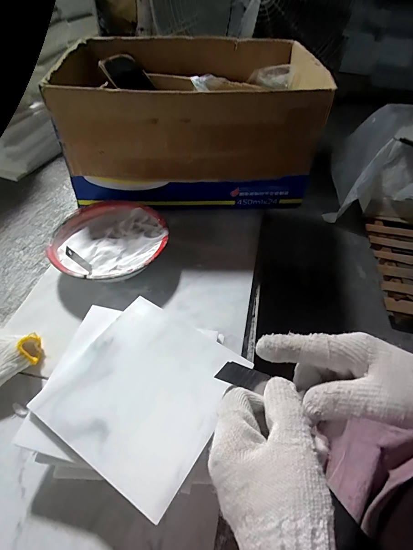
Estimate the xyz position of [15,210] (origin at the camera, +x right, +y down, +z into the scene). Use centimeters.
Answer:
(-35.6, -12.1, 58.1)

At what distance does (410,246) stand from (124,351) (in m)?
1.492

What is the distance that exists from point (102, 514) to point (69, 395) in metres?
0.108

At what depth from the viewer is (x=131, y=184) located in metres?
0.524

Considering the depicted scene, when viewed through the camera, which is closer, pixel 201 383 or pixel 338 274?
pixel 201 383

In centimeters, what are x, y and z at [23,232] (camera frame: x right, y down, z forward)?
(-31.5, -7.4, 53.9)

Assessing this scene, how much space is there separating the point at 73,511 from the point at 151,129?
0.453 metres

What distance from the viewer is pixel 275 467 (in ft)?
0.619

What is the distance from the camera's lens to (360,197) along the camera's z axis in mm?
1433

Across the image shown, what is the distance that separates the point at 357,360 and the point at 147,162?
0.404m

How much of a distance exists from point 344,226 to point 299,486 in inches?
65.11

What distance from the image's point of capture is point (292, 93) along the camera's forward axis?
0.421 m

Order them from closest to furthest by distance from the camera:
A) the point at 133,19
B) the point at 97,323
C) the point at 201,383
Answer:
the point at 201,383
the point at 97,323
the point at 133,19

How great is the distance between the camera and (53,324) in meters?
0.404

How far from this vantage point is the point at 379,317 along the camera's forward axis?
1408 millimetres

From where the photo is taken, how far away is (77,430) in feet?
0.882

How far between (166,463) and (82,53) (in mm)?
660

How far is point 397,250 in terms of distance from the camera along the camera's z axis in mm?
1412

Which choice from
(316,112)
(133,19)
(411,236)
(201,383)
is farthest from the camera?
(133,19)

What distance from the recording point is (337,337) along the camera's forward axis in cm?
25.6

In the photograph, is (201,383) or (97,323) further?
(97,323)

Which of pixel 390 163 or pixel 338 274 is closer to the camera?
pixel 390 163

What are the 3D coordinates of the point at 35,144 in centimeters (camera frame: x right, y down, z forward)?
(-33.7, -25.9, 61.5)
